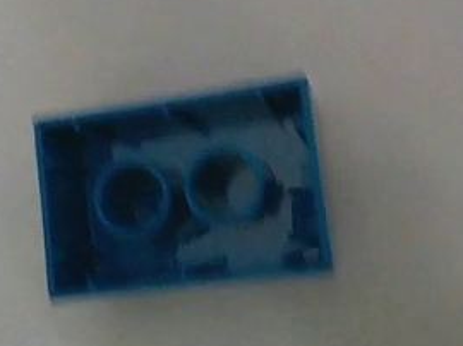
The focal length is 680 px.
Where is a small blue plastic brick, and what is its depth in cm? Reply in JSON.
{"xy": [196, 187], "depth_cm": 11.0}
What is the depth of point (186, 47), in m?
0.136
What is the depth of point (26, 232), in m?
0.140
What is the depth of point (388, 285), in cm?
12.4
